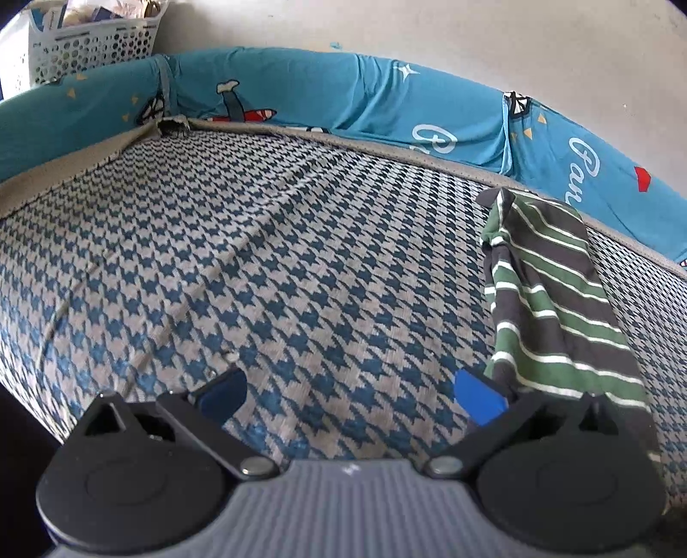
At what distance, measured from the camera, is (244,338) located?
0.191 metres

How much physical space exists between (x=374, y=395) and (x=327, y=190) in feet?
0.858

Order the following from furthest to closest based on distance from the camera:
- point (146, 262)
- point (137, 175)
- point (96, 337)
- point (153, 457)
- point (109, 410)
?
1. point (137, 175)
2. point (146, 262)
3. point (96, 337)
4. point (109, 410)
5. point (153, 457)

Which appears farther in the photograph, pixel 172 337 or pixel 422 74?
pixel 422 74

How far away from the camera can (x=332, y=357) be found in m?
0.194

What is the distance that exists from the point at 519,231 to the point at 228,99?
56.4 centimetres

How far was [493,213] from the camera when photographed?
31.0 centimetres

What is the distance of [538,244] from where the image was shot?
32.5 centimetres

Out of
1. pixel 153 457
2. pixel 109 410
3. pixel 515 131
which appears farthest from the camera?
pixel 515 131

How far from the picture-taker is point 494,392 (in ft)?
0.346

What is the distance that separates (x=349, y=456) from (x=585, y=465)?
122 millimetres

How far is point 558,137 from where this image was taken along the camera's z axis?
0.442m

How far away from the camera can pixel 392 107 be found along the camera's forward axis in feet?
1.583

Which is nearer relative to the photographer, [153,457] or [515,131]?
[153,457]

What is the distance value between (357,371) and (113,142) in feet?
1.783

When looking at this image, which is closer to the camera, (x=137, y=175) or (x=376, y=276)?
(x=376, y=276)

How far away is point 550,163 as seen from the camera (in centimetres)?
46.2

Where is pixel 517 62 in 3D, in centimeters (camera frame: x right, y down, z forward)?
(33.3, -46.7, 45.1)

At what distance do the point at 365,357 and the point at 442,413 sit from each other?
0.059 meters

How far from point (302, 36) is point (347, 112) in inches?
9.39

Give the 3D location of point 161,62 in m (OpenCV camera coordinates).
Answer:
(-0.401, -0.492, 0.448)

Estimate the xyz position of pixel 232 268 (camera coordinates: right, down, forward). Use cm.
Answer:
(-9.2, -2.1, 23.7)

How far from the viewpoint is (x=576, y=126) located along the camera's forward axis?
0.435 meters
